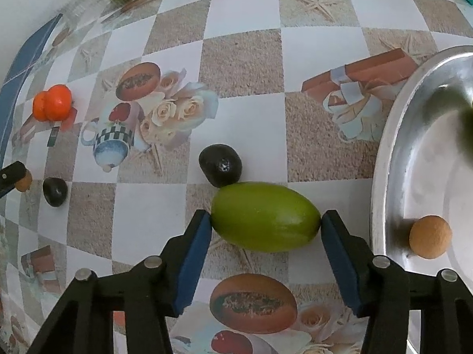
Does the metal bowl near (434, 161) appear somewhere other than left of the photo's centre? Yes.
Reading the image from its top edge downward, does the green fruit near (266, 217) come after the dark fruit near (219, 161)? Yes.
